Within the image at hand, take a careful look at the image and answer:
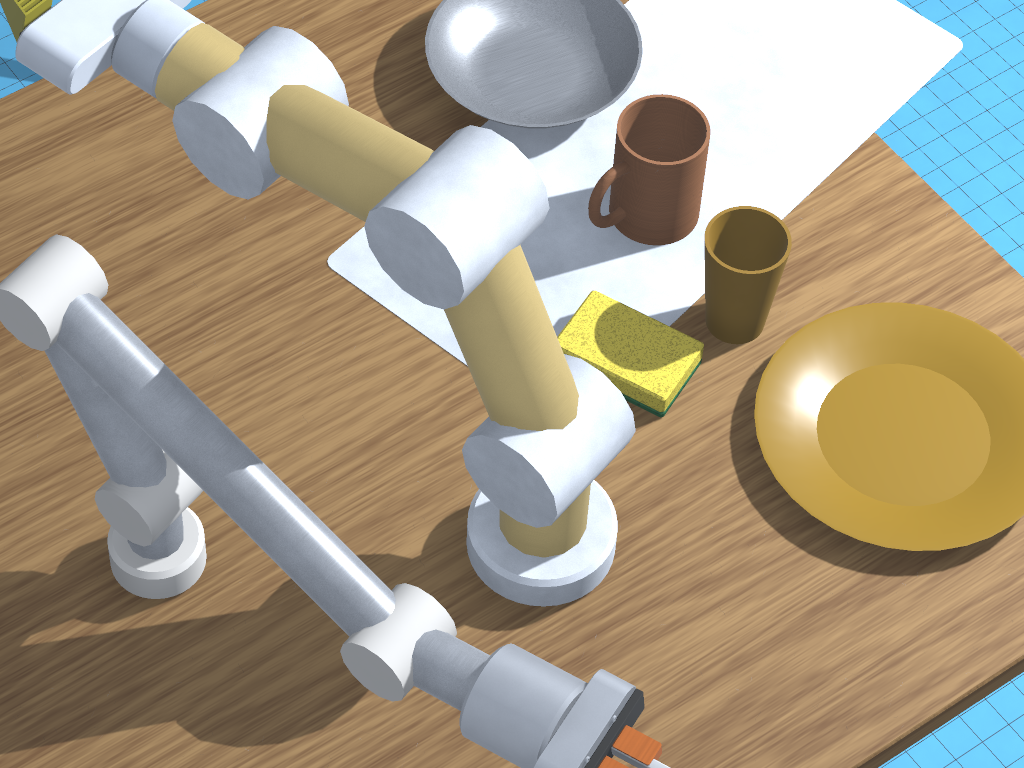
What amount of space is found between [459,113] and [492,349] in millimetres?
501

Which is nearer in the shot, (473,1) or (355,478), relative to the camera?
(355,478)

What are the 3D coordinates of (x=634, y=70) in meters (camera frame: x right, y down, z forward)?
(0.103, -0.265, 2.386)

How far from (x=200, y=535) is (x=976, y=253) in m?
0.69

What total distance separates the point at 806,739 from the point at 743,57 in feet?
2.19

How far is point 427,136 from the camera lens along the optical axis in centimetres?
238.4

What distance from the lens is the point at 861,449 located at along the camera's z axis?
2.20m

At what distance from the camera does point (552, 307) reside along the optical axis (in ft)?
7.48

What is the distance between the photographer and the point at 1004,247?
3406 millimetres

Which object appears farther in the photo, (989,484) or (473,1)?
(473,1)

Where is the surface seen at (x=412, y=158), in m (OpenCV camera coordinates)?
(-0.067, -0.153, 1.916)

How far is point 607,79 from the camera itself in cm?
241.1

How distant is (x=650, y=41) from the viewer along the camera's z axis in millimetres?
2456

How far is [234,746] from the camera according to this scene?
2036mm

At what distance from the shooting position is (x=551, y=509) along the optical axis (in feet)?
6.55

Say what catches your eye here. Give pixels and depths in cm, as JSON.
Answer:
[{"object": "mug", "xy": [655, 171], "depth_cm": 224.7}, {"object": "bowl", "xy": [534, 57], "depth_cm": 243.4}]

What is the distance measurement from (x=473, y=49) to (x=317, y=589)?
2.243 ft

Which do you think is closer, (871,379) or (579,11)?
(871,379)
